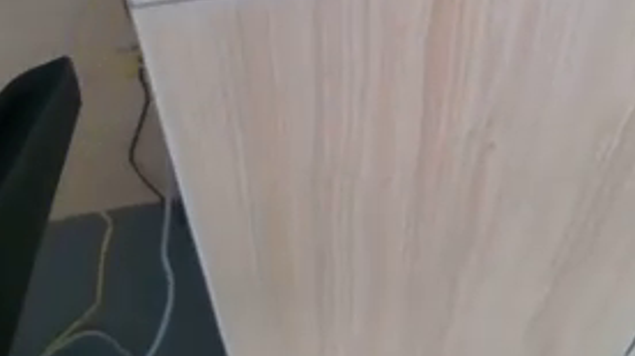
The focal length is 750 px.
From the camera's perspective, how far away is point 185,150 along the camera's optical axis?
50.6cm

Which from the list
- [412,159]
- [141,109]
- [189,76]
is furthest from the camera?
[141,109]

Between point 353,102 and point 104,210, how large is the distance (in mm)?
805

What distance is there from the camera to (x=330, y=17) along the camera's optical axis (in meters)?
0.44

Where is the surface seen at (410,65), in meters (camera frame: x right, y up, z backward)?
(0.062, 0.075, -0.498)

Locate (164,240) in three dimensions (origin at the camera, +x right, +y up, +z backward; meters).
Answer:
(-0.239, -0.095, -1.195)

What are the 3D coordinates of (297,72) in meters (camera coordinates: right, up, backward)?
(-0.012, 0.067, -0.474)

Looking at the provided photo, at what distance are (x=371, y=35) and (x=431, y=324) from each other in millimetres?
436

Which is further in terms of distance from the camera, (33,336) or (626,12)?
(33,336)

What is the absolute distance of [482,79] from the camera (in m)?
0.53

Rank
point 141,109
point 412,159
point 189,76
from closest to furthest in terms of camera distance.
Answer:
1. point 189,76
2. point 412,159
3. point 141,109

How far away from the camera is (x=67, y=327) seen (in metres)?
1.13

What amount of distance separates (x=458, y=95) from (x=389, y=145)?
0.07m

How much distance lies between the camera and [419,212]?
0.65 metres

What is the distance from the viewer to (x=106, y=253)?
1185 millimetres

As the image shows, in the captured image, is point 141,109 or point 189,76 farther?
point 141,109

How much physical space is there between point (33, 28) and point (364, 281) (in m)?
0.51

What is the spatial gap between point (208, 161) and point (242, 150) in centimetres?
2.5

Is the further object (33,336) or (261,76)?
(33,336)

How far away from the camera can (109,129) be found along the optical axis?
1.06 meters

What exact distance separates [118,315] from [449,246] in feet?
2.02

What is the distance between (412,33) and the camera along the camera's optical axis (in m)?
0.47

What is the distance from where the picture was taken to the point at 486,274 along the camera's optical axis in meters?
0.75
